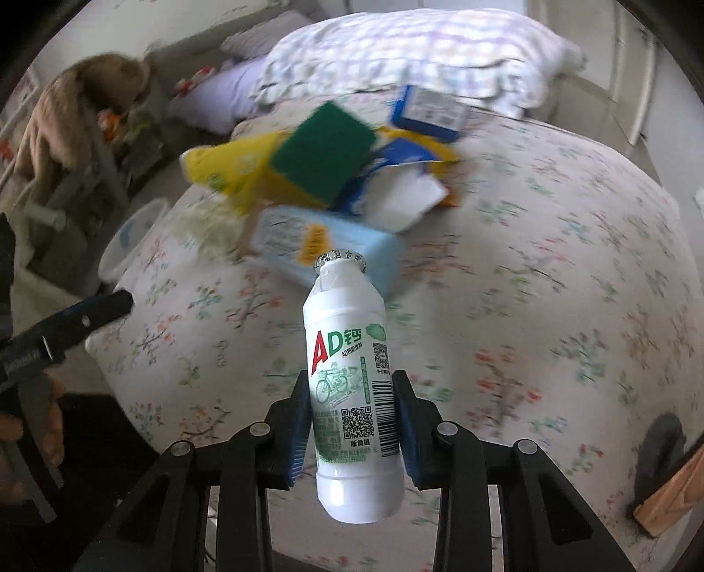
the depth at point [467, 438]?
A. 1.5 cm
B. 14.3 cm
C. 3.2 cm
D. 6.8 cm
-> D.
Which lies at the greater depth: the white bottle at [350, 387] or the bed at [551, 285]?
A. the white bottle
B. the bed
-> B.
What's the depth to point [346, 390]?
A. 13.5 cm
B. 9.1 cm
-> B.
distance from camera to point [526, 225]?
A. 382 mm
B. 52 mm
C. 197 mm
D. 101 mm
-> C.
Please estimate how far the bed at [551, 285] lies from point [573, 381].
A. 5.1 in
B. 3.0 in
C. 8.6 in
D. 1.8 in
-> B.
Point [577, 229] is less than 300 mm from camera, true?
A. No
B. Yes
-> B.
